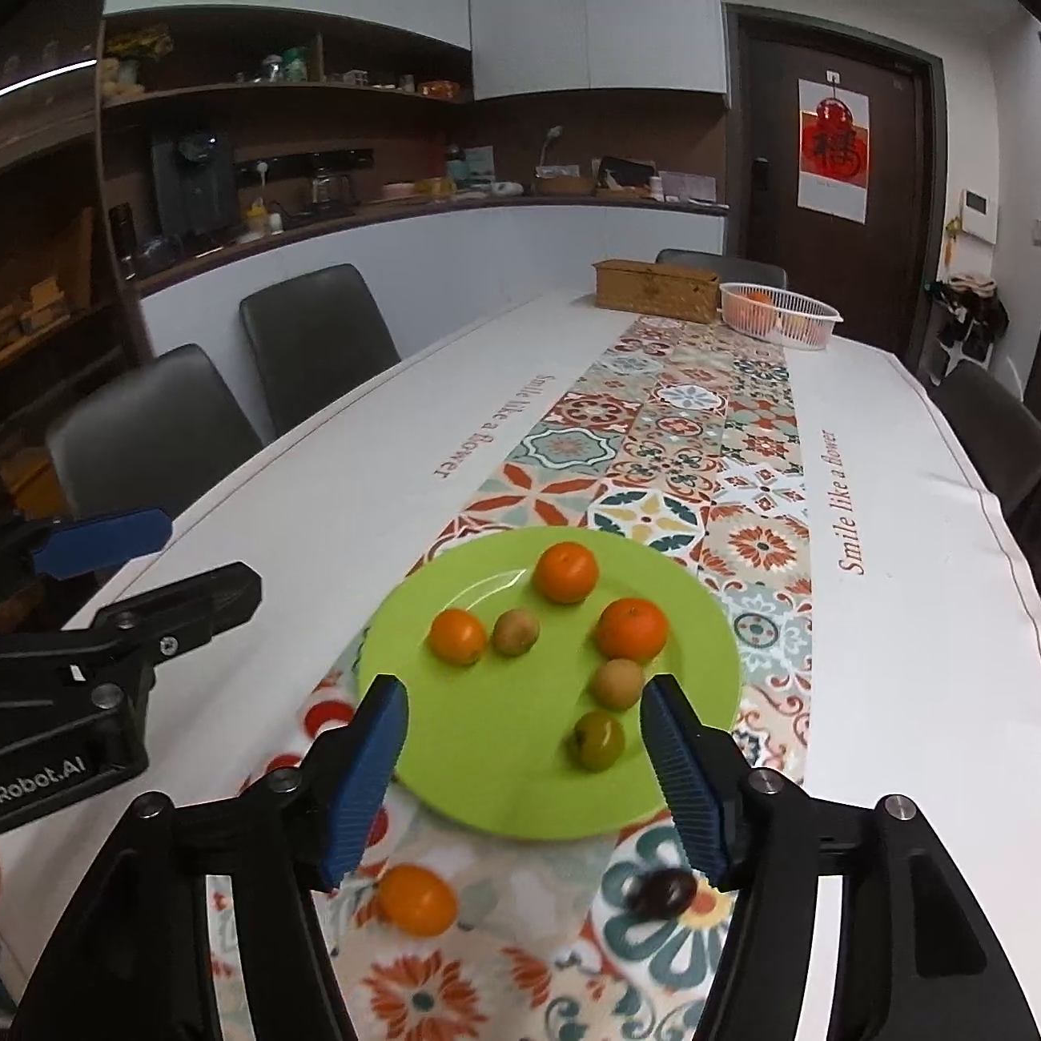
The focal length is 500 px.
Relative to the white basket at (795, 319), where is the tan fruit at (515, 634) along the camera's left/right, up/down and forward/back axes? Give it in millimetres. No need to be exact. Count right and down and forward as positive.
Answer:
(-534, +501, -497)
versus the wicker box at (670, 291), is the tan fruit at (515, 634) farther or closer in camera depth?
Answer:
closer
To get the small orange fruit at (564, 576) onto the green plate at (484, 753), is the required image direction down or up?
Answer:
down
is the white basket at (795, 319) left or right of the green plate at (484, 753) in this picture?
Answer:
right
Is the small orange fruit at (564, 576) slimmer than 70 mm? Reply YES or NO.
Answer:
YES
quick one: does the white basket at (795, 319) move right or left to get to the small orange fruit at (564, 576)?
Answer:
left
